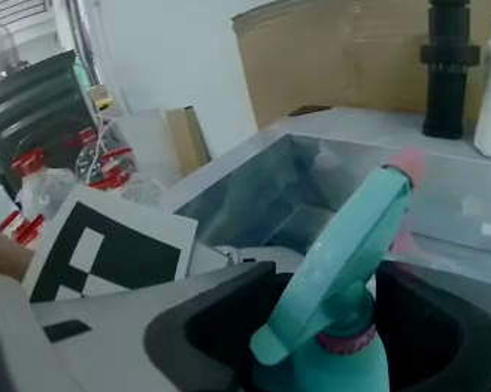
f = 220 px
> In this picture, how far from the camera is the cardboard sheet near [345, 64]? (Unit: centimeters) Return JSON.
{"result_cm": 30.8}
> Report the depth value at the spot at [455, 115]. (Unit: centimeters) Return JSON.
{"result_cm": 15.8}
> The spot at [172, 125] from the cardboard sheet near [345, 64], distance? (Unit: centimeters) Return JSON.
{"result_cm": 81.6}
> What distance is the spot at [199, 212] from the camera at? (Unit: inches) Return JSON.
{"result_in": 10.1}
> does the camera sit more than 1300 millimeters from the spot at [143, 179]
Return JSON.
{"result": false}
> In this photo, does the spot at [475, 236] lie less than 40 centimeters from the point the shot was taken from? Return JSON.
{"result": true}
